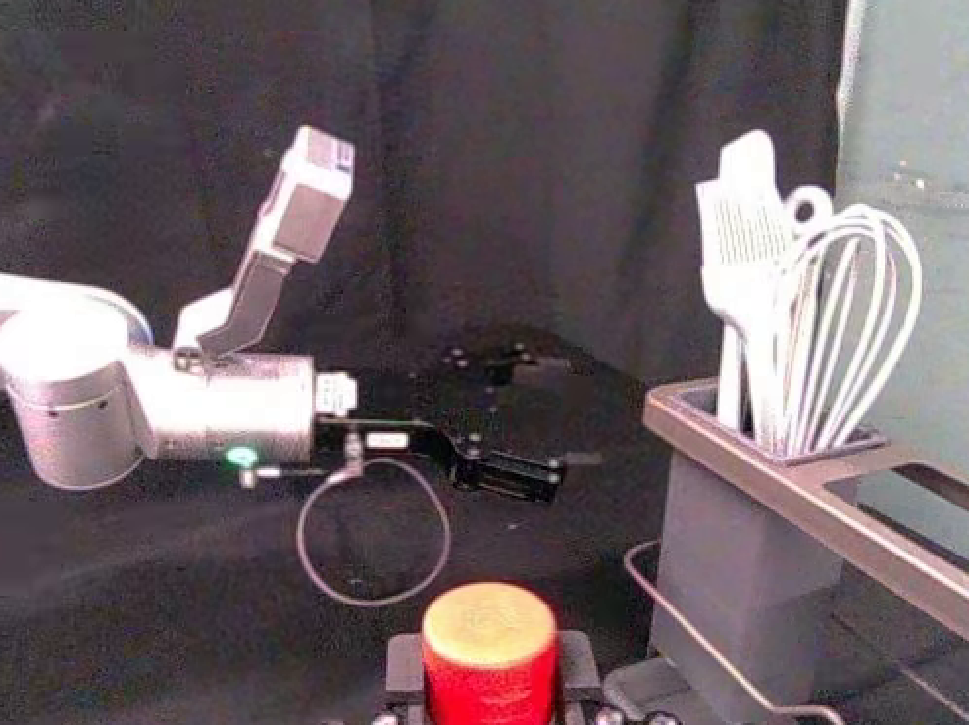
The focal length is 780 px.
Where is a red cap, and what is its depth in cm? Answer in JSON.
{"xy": [491, 673], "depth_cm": 12.7}
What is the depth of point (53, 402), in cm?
35.8
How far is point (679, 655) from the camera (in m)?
0.324
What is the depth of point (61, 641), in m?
0.412
